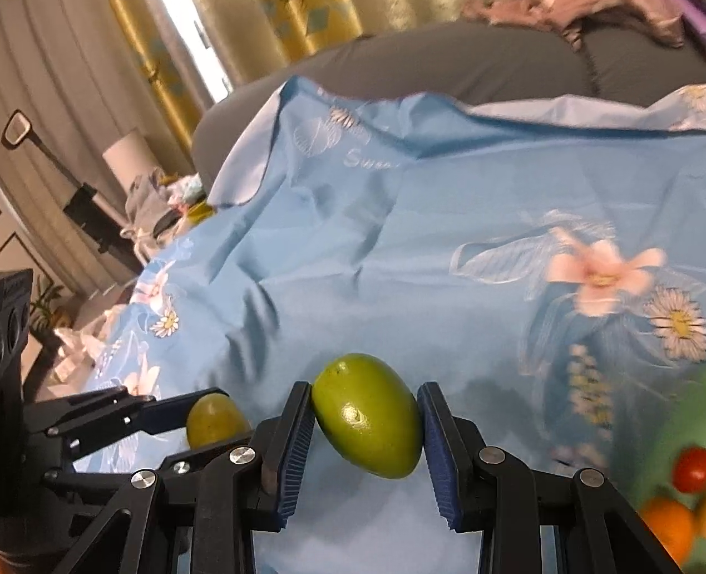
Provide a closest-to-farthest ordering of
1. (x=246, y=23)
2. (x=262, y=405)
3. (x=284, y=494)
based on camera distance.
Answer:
1. (x=284, y=494)
2. (x=262, y=405)
3. (x=246, y=23)

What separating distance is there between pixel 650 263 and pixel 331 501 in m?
0.283

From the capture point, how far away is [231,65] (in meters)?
0.811

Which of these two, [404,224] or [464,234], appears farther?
[404,224]

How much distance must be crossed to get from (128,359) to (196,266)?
0.162 meters

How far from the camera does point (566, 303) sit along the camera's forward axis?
195 millimetres

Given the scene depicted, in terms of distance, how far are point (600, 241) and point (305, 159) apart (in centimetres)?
43.1

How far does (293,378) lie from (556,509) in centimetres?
24.0

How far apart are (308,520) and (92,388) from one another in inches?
15.37

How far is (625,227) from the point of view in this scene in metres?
0.244

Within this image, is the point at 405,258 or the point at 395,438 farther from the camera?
the point at 405,258

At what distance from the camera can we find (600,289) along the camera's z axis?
0.196 m

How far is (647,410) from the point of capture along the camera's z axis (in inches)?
5.71

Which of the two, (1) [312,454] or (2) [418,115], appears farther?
(2) [418,115]

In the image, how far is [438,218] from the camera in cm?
35.4

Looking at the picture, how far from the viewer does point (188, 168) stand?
115.4 cm

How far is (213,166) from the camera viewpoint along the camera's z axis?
2.084 ft

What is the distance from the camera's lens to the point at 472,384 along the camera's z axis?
0.217m

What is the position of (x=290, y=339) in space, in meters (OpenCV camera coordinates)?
(-0.058, 0.048, 0.309)

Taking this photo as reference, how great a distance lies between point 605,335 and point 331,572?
0.744 feet

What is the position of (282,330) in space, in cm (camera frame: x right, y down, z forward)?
(-6.8, 4.1, 32.1)

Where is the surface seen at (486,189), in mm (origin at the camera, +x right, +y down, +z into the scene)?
(155, -116, 370)

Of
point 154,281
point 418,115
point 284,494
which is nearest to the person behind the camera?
point 284,494
